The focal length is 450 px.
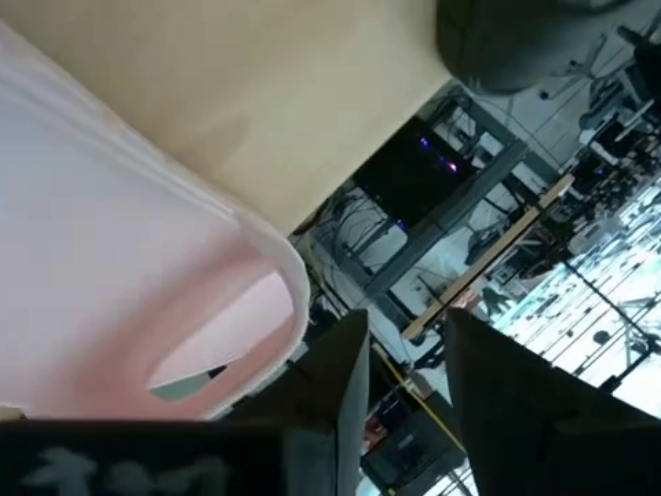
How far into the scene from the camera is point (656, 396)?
2818 millimetres

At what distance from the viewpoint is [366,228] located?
2.63 m

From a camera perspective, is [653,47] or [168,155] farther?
[653,47]

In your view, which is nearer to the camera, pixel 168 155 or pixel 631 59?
pixel 168 155

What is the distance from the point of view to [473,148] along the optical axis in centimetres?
258.2

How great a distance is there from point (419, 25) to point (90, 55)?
5.12 inches

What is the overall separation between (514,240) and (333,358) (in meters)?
2.42

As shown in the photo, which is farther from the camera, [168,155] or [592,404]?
[168,155]

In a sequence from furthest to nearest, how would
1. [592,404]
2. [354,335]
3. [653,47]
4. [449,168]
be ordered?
[653,47]
[449,168]
[354,335]
[592,404]

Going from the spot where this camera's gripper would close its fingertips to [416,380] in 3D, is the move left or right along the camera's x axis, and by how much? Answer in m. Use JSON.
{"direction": "right", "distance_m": 0.476}

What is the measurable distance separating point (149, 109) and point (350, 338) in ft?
0.30

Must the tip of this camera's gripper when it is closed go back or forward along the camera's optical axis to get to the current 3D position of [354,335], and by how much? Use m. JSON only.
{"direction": "back", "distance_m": 0.022}

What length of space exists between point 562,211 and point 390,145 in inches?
46.37

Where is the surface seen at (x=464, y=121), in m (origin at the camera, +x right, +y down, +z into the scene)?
(0.807, -0.754, 2.618)

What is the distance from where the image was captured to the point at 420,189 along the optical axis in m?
2.26

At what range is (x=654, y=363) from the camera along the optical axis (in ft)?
8.99

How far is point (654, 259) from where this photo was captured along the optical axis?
3.16 metres

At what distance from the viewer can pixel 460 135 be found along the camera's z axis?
8.633 ft

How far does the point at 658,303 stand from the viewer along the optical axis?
3.04 meters

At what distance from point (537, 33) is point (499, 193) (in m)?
2.83

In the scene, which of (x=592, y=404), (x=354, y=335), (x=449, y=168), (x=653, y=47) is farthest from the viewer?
(x=653, y=47)

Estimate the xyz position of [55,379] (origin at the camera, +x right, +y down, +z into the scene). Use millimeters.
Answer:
(-87, 42, 146)

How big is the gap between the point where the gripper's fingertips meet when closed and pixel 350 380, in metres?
0.04

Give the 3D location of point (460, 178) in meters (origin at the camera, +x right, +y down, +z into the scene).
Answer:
(0.667, -0.355, 2.236)

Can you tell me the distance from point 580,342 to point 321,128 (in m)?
3.25

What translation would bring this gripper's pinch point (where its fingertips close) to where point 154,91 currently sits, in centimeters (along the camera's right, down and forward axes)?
(-6.7, -6.3, 2.1)

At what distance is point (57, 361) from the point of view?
5.67 inches
